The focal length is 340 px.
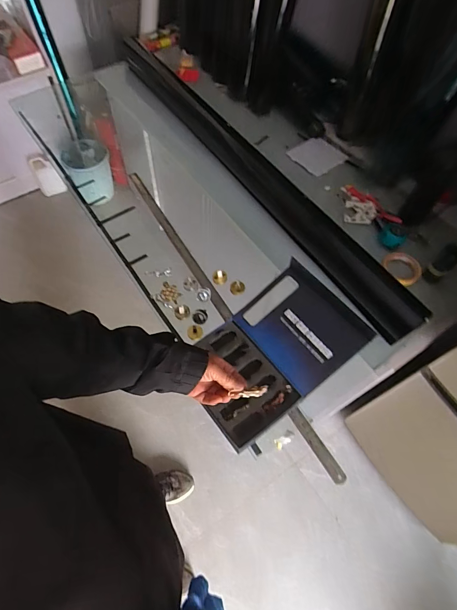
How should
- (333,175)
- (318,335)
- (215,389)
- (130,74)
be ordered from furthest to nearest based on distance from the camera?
1. (130,74)
2. (333,175)
3. (318,335)
4. (215,389)

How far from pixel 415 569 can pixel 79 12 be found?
2.91 m

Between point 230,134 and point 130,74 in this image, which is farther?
point 130,74

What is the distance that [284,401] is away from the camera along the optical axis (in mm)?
741

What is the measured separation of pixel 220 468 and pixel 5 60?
7.042ft

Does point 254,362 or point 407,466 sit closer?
point 254,362

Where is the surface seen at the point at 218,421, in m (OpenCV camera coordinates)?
(-0.025, 0.250, 0.712)

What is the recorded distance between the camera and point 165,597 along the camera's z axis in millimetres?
281

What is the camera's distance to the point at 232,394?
0.57 meters

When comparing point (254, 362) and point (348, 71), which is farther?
point (348, 71)

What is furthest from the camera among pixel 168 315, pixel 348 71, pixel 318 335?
pixel 348 71

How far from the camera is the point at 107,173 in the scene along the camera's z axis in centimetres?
192.2

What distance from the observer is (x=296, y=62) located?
1229 millimetres

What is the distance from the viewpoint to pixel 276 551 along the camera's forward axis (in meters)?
1.23

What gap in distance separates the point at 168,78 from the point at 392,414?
5.067 ft

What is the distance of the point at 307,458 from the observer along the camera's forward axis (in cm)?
136.5

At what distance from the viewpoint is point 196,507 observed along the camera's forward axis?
128.7cm

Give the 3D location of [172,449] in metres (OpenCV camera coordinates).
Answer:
(-0.245, 0.612, 1.388)

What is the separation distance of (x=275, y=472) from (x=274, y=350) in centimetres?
81.8

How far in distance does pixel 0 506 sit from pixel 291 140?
1.29m

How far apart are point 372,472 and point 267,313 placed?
3.121 ft

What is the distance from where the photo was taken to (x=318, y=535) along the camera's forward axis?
125.0 cm

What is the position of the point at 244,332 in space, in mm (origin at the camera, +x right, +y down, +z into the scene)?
(32, 69, 803)
